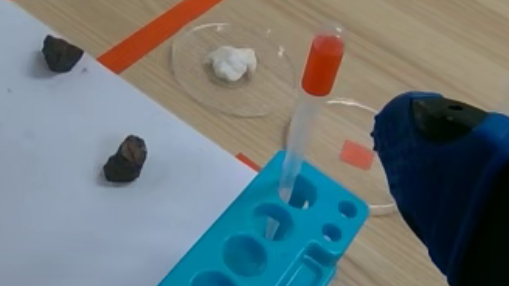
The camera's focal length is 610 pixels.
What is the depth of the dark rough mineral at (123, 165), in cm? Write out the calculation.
True size ~ 3.0 cm
Edge pixels: (113, 182), (142, 138)
Size in the image = sqrt((142 - 113)**2 + (182 - 138)**2) = 53 px
Distance from the camera = focal length * true size / size in the image = 610 * 3.0 / 53 = 34.5 cm
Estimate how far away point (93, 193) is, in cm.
34.4
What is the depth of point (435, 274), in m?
0.348
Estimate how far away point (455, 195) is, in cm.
9.6
